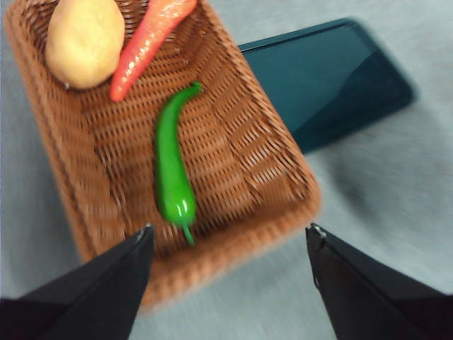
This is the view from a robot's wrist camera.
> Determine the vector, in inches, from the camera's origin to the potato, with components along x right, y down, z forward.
-4.9, -4.6, 10.9
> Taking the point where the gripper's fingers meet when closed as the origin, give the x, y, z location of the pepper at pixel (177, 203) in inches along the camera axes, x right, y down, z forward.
-1.8, 0.0, 5.5
